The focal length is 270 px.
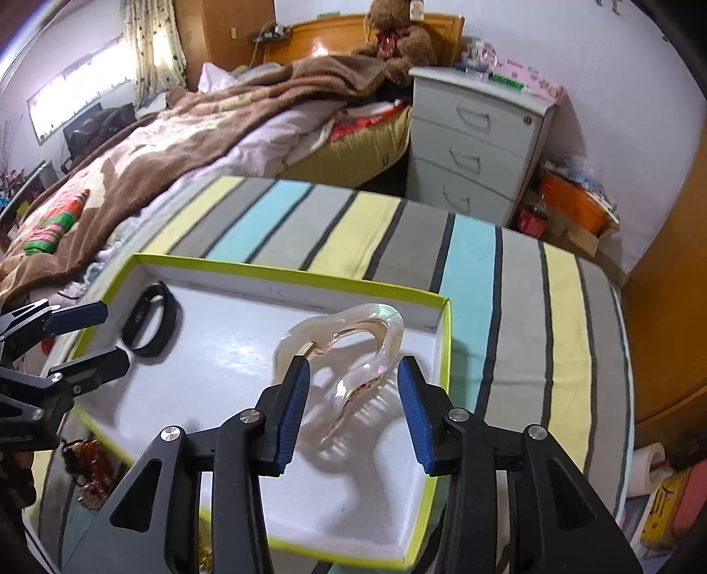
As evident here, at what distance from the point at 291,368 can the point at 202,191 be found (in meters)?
0.319

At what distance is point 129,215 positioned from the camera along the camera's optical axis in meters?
0.385

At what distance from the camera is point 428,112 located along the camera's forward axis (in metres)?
0.648

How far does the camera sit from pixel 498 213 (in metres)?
0.721

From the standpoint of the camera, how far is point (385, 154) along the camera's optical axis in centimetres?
75.5

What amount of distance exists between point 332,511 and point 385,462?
0.138 feet

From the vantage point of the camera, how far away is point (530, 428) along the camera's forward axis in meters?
0.064

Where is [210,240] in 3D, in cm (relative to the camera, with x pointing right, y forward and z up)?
(-14.2, 24.5, 5.6)

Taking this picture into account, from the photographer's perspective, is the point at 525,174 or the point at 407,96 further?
the point at 407,96

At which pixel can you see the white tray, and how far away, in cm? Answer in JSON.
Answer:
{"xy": [283, 283], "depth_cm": 17.9}

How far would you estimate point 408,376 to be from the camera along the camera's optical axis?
0.334 ft

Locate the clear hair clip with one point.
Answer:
(354, 353)

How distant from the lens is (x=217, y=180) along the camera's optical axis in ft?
1.058

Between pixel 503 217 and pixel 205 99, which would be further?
pixel 205 99

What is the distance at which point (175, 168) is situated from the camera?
1.561 ft

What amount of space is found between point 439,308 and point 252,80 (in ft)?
4.190

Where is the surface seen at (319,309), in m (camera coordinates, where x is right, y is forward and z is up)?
(-0.022, 0.187, -0.009)

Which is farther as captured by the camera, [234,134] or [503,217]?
[503,217]

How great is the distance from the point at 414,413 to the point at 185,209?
1.116ft
